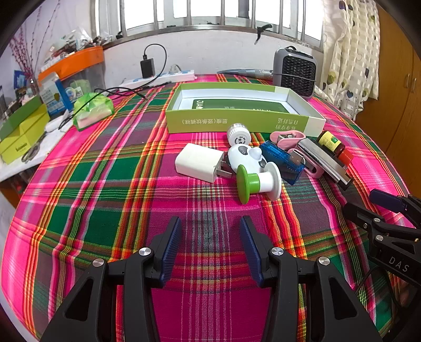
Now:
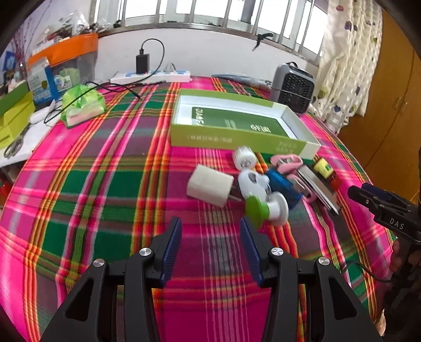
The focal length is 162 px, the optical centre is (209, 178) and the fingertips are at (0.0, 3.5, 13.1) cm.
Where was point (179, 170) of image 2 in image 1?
[174, 152]
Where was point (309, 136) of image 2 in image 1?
[313, 113]
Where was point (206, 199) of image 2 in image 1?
[195, 175]
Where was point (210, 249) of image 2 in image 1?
[195, 223]
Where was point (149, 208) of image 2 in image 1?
[141, 186]
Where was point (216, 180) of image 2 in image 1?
[206, 155]
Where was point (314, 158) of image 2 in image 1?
[320, 134]
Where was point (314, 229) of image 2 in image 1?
[322, 207]
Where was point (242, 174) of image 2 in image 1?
[233, 148]
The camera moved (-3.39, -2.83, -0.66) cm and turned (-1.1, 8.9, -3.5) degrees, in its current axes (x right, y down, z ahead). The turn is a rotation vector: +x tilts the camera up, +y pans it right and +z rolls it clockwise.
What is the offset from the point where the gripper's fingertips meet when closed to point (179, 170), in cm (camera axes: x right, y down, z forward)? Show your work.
Same point in image 1: (174, 152)
Lens distortion: small
Without the rotation = (174, 152) rotated by (1.1, -8.9, 3.5) degrees = (148, 145)
Shift in x = 148 - 179 = -31 px
Pixels from centre = 148 - 209 = -61 px
Depth = (focal length * move right - pixels from centre * move ahead) / shift = (162 * (-3.39) - (-61) * (-0.66)) / (-31) = (-549.18 - 40.26) / (-31) = -589.44 / (-31) = 19.0 cm
Right of the camera = (x - centre x) * depth / focal length = (179 - 209) * 19.0 / 162 = -3.5 cm
Down from the camera = (y - centre y) * depth / focal length = (170 - 178) * 19.0 / 162 = -0.9 cm
Offset = (right, down, depth) - fingertips = (-3.5, -0.9, 19.0) - (0.0, 3.5, 13.1) = (-3.5, -4.4, 5.9) cm
Would closing now pinch that exact spot? no
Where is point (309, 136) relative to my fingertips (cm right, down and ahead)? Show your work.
Same point in image 1: (313, 113)
Lens distortion: too large to triangulate
Depth by eye ~ 25.1 cm
Right of the camera ~ 18.4 cm
Down from the camera ~ -7.9 cm
Offset = (right, down, depth) - fingertips = (18.4, -7.9, 25.1) - (0.0, 3.5, 13.1) = (18.4, -11.4, 12.0) cm
Would closing now pinch that exact spot? no
